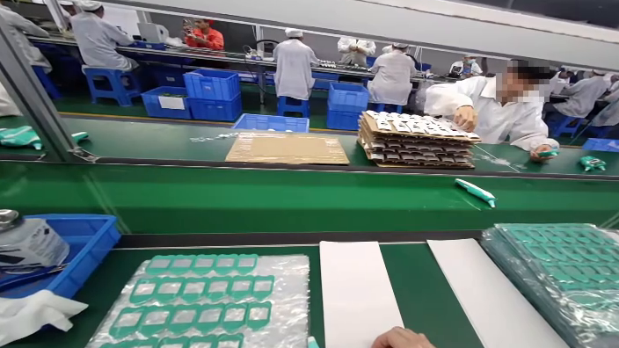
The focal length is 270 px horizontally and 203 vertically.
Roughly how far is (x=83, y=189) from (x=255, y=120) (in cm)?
117.2

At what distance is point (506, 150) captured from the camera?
3.917 ft

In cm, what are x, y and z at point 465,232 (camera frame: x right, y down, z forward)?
(32.5, 16.4, 52.6)

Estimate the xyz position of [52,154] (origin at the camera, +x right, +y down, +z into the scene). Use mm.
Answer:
(-616, -62, 787)

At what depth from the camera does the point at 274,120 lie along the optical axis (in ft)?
6.285

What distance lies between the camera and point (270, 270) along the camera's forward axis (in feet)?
1.440

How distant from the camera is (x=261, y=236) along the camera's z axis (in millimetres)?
524

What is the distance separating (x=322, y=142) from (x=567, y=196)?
1116mm

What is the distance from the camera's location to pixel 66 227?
0.516 meters

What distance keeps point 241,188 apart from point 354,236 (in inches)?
14.74

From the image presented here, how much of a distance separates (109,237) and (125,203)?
1.514 feet

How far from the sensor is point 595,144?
1961 millimetres

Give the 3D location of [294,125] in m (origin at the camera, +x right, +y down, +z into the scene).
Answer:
(-0.091, -0.429, 1.895)

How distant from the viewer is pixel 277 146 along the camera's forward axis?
0.956m

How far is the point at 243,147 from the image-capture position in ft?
3.079

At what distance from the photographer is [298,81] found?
10.488 ft
